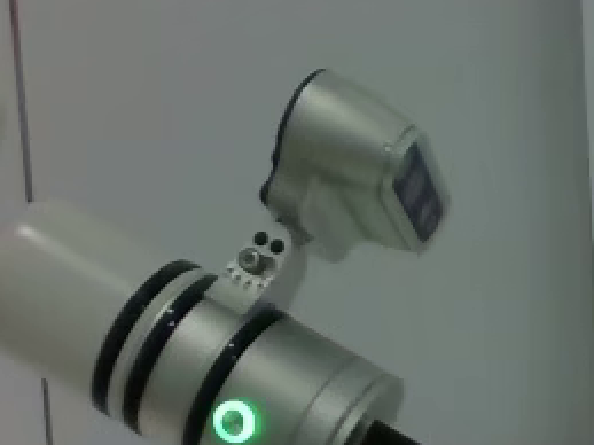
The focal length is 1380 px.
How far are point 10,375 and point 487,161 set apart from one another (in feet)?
1.14

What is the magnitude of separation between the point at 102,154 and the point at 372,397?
0.46 m

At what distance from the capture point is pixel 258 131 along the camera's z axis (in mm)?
905

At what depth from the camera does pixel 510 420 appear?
0.98 metres

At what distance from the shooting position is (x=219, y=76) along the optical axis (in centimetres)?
89.4

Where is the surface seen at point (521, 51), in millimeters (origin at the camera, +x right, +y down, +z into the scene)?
(156, -119, 966)

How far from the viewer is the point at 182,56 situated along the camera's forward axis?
0.89m

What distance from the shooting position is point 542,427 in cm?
98.4

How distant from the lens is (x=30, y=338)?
0.46 meters

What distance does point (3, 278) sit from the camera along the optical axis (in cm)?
46.0

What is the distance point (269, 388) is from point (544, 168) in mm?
571

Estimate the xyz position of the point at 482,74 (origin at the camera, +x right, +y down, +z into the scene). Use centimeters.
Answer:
(12.7, -10.2, 95.7)

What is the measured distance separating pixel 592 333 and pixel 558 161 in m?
0.13

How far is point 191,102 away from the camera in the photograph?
88.9cm

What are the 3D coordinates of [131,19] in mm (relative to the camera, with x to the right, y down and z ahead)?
(-98, -122, 874)

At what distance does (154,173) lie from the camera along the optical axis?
883mm
